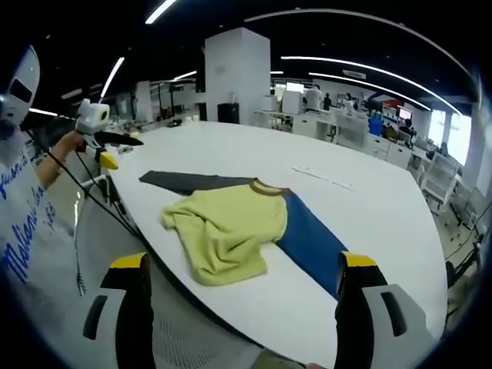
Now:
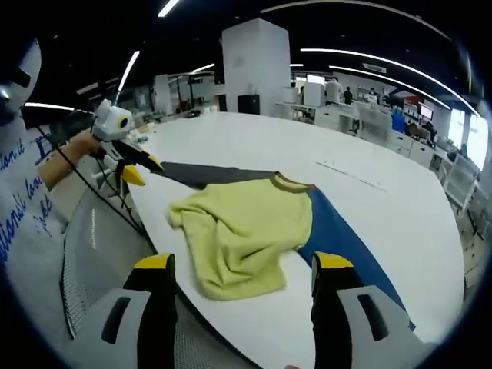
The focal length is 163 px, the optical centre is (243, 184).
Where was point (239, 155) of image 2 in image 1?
[221, 164]
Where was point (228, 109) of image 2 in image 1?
[208, 118]
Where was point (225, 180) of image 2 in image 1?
[210, 186]
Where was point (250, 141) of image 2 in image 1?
[230, 150]
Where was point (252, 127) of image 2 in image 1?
[232, 137]
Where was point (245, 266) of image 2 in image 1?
[232, 256]
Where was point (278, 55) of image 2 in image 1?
[259, 63]
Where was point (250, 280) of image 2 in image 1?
[237, 267]
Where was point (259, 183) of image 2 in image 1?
[239, 188]
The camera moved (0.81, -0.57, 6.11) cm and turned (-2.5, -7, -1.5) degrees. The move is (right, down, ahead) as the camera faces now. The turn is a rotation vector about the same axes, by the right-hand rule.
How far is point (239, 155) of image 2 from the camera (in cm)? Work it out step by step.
Match in image 1: (221, 164)
Lens distortion: small
Without the rotation = (221, 164) rotated by (2.5, 7, 1.5) degrees = (242, 157)
Shift in x = 242 - 239 = 3 px, too small to triangulate
Depth ~ 63.3 cm
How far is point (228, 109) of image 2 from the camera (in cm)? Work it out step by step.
Match in image 1: (208, 118)
Lens distortion: too large to triangulate
Depth ~ 326.2 cm
